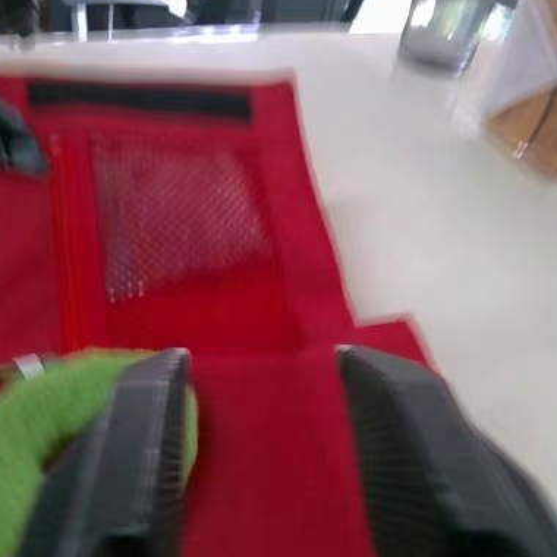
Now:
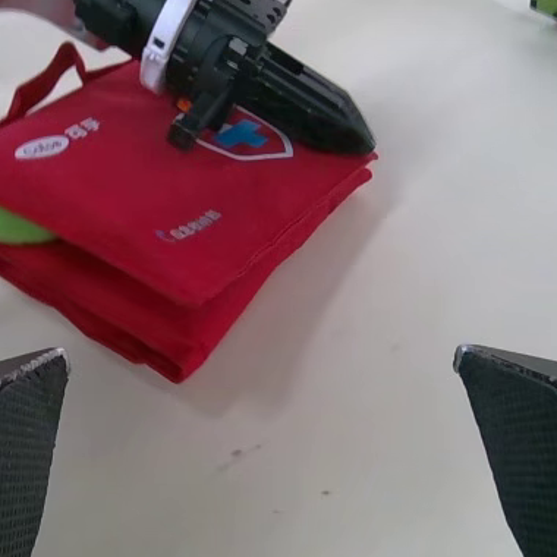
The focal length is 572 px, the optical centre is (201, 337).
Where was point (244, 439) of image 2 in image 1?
out of view
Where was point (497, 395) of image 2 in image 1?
on the gripper
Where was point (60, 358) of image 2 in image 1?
on the gripper
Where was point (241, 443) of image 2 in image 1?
out of view
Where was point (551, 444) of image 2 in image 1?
on the gripper
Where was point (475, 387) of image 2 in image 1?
on the gripper
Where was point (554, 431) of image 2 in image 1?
on the gripper
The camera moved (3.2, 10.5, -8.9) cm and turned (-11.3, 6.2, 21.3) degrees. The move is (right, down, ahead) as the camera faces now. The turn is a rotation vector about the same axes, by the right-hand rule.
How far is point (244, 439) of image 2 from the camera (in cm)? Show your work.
Same point in image 1: out of view, so can't triangulate
Depth by eye ~ 22.6 cm
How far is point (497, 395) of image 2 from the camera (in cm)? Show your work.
Same point in image 1: it moves with the camera, so can't triangulate
Depth by eye ~ 8.9 cm
